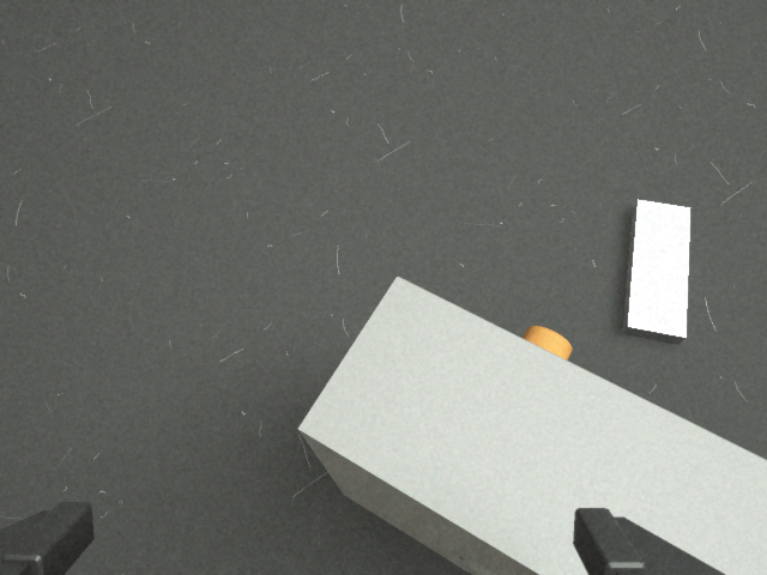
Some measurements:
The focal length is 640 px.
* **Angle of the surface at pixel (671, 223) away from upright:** 90°
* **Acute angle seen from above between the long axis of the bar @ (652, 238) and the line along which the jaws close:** 77°
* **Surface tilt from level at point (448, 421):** 0°
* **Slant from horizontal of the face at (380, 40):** 0°
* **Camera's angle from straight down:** 27°
